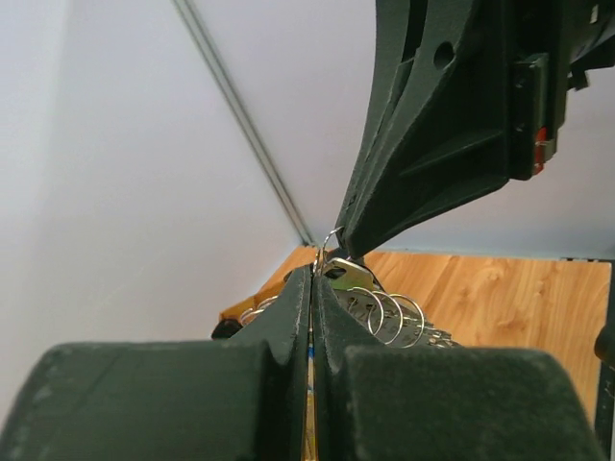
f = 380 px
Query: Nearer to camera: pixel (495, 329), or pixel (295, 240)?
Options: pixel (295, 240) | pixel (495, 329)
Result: pixel (495, 329)
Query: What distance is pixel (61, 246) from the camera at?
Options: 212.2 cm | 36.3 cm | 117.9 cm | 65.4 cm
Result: 65.4 cm
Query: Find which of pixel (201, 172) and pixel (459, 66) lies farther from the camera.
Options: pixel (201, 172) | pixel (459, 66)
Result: pixel (201, 172)
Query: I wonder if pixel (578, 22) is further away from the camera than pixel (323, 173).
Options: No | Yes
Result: No
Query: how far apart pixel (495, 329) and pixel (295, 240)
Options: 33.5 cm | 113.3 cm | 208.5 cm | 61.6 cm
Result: 61.6 cm
